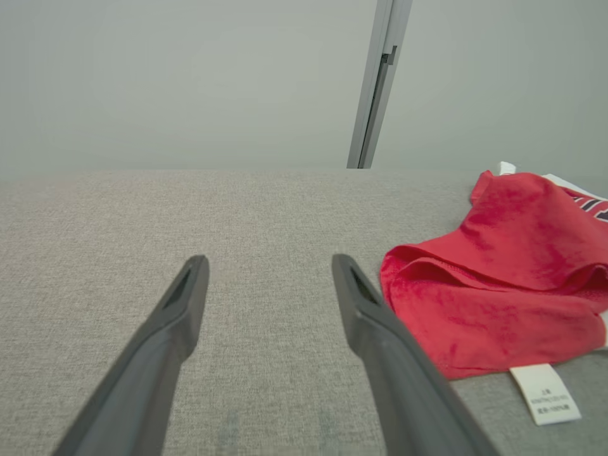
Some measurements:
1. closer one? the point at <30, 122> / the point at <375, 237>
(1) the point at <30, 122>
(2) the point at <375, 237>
(2)
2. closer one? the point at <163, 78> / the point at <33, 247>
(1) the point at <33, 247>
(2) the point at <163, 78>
(1)
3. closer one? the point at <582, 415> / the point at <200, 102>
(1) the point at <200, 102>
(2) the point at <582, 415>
(2)
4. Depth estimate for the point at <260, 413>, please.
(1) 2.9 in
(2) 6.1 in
(2)
